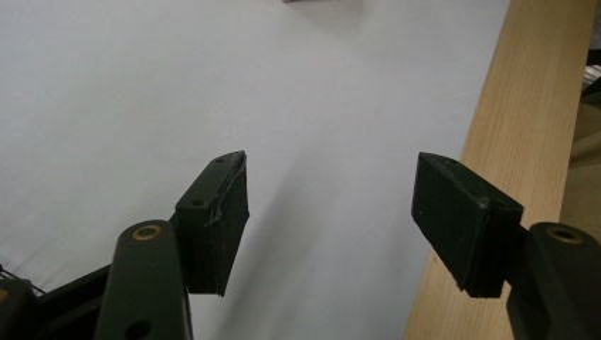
depth of the spot at pixel <57, 281>
(a) 8.7 cm
(b) 27.7 cm
(c) 12.8 cm
(d) 18.8 cm
Answer: c
Please tell me the depth of the spot at pixel <135, 105> as seen from the camera.
(a) 8.7 cm
(b) 15.5 cm
Answer: b
I need to know if the spot at pixel <287, 223> is closer than 20 cm to the camera.
(a) No
(b) Yes
Answer: b
